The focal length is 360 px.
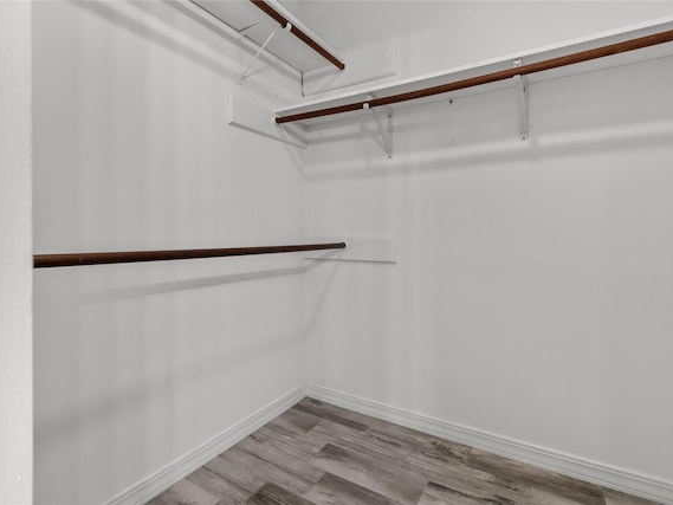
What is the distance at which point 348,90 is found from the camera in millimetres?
2085

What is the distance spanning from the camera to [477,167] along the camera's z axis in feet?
5.68

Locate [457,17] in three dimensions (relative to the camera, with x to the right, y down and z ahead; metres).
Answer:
(0.59, -1.16, 1.75)

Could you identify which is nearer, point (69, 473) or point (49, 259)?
point (49, 259)

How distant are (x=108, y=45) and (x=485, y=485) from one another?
2.24 metres

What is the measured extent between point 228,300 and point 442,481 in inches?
48.8

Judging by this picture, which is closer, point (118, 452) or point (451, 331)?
point (118, 452)

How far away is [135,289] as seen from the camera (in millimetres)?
1353

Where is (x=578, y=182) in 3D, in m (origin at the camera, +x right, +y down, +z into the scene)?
(1.03, -0.30, 1.52)

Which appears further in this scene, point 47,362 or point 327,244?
point 327,244

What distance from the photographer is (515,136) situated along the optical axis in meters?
1.64

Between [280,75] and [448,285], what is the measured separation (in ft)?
5.02

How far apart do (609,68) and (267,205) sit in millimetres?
1653

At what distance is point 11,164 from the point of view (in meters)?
0.34

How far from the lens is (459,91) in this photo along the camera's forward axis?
5.43 feet

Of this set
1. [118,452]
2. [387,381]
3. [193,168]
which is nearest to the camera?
[118,452]

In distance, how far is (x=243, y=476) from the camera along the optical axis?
153 cm

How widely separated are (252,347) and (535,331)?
138 centimetres

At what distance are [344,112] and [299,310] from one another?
120cm

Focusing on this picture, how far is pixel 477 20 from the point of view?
1707 mm

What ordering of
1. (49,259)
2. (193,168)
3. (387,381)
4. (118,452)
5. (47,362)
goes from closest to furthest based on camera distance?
(49,259) → (47,362) → (118,452) → (193,168) → (387,381)

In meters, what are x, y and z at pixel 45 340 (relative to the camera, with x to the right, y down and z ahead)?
(-0.91, 0.27, 1.10)

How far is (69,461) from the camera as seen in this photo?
1.18m
